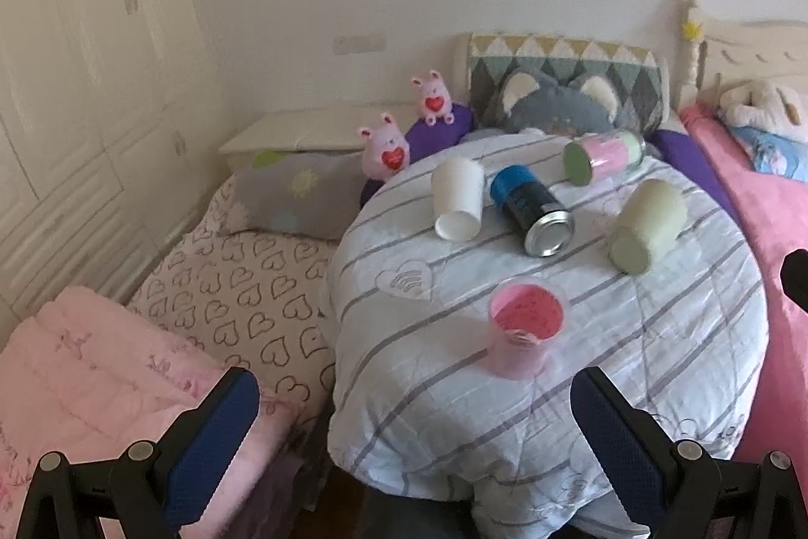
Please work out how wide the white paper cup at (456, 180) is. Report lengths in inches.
2.3
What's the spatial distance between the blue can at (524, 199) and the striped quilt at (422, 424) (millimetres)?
258
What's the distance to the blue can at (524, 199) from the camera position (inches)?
15.9
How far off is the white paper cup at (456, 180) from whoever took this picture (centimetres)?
43.8
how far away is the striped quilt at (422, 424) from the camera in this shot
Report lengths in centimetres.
31.7
